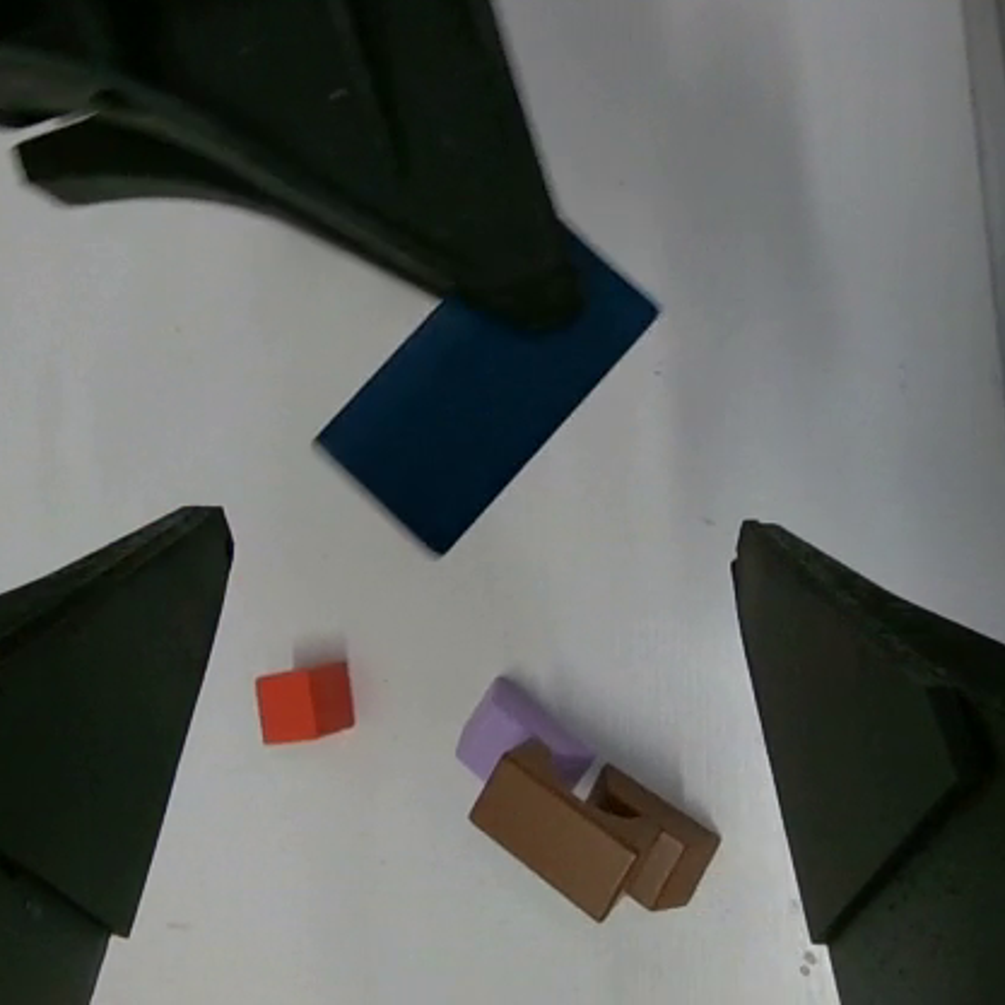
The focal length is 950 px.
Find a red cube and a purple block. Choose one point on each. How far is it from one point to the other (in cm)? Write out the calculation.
Red cube: at (304, 700), depth ~ 40.3 cm
Purple block: at (519, 724), depth ~ 37.1 cm
Difference in the image plane ~ 9.1 cm
Depth difference = 40.3 - 37.1 = 3.2 cm
Total distance = sqrt(difference in the image plane**2 + depth difference**2) = sqrt(9.1**2 + 3.2**2) = 9.6 cm
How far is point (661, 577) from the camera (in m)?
0.378
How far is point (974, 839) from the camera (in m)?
0.073
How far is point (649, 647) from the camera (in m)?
0.377
